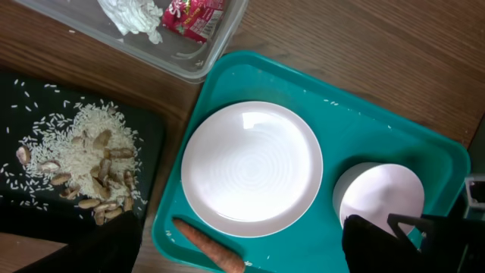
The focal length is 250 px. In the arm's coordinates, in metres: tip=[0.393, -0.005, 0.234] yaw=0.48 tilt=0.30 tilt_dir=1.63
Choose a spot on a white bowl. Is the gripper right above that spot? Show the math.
White bowl: pixel (253, 161)
Where the gripper would land: (220, 131)
Error right in the picture ≈ 0.045 m
Error up in the picture ≈ -0.044 m
Picture right, in the arm's axes = (cos(yaw), sin(yaw)) = (cos(0.48), sin(0.48)) = (0.887, 0.462)
Picture up, in the arm's axes = (-sin(yaw), cos(yaw)) = (-0.462, 0.887)
Move = error right × picture right + error up × picture up = 0.045 × (0.887, 0.462) + (-0.044) × (-0.462, 0.887) = (0.060, -0.018) m
New position = tip + move = (0.393, -0.005) + (0.060, -0.018) = (0.453, -0.023) m
Length of the move = √(0.060² + (-0.018)²) = 0.063 m
Lined up (within 0.02 m)? 0.063 ≥ 0.02, so no
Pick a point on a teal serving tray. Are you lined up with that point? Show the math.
Teal serving tray: pixel (362, 133)
Where the gripper would land: (220, 131)
Error right in the picture ≈ 0.202 m
Error up in the picture ≈ -0.007 m
Picture right, in the arm's axes = (cos(yaw), sin(yaw)) = (cos(0.48), sin(0.48)) = (0.887, 0.462)
Picture up, in the arm's axes = (-sin(yaw), cos(yaw)) = (-0.462, 0.887)
Move = error right × picture right + error up × picture up = 0.202 × (0.887, 0.462) + (-0.007) × (-0.462, 0.887) = (0.182, 0.087) m
New position = tip + move = (0.393, -0.005) + (0.182, 0.087) = (0.575, 0.082) m
Length of the move = √(0.182² + 0.087²) = 0.202 m
Lined up (within 0.02 m)? 0.202 ≥ 0.02, so no
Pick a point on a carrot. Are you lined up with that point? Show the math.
Carrot: pixel (224, 258)
Where the gripper would land: (220, 131)
Error right in the picture ≈ 0.005 m
Error up in the picture ≈ -0.177 m
Picture right, in the arm's axes = (cos(yaw), sin(yaw)) = (cos(0.48), sin(0.48)) = (0.887, 0.462)
Picture up, in the arm's axes = (-sin(yaw), cos(yaw)) = (-0.462, 0.887)
Move = error right × picture right + error up × picture up = 0.005 × (0.887, 0.462) + (-0.177) × (-0.462, 0.887) = (0.086, -0.155) m
New position = tip + move = (0.393, -0.005) + (0.086, -0.155) = (0.479, -0.160) m
Length of the move = √(0.086² + (-0.155)²) = 0.177 m
Lined up (within 0.02 m)? 0.177 ≥ 0.02, so no
